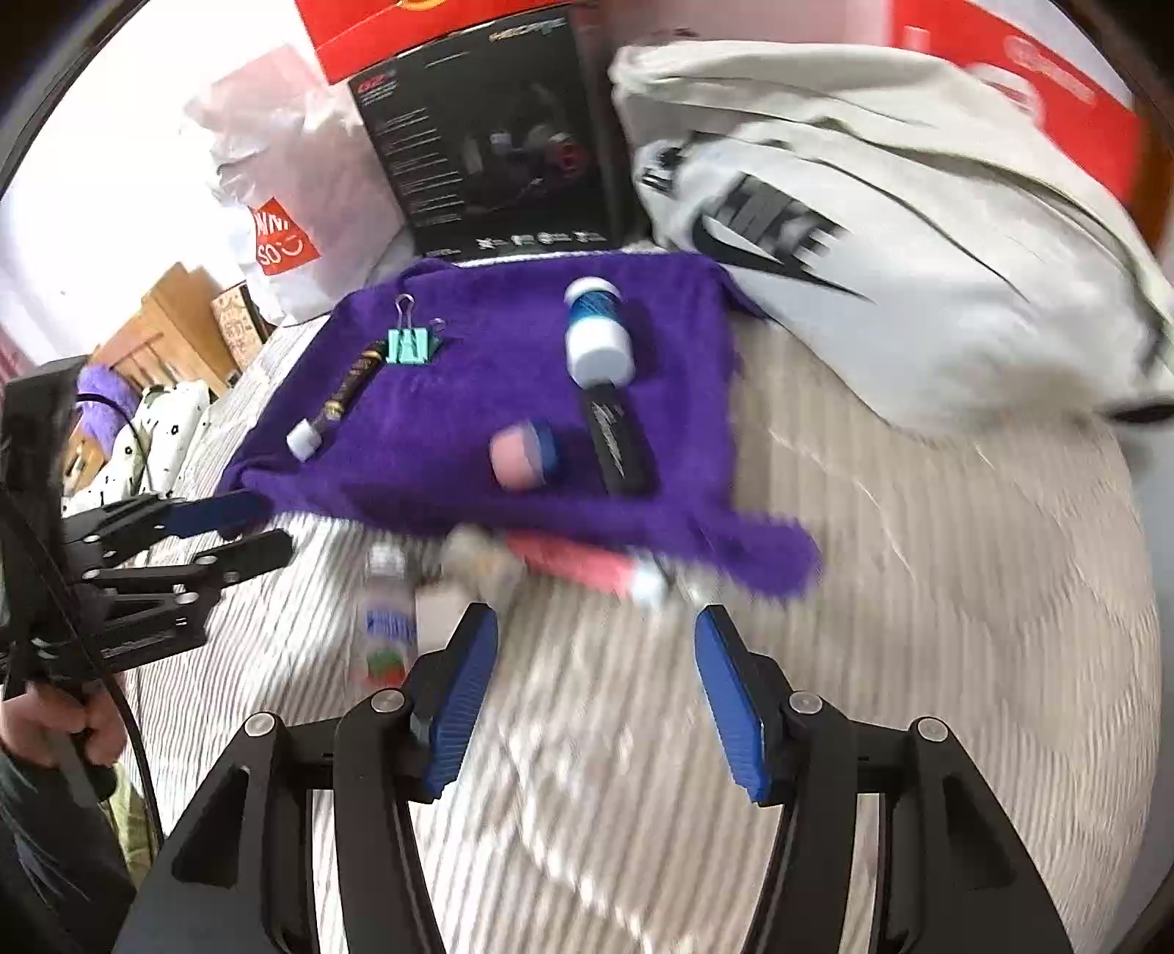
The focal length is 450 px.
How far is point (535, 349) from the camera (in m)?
0.297
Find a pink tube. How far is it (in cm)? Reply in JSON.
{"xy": [633, 577], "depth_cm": 19.7}
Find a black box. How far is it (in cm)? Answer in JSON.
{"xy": [491, 124], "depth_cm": 26.4}
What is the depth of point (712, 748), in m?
0.163
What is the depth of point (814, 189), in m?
0.180
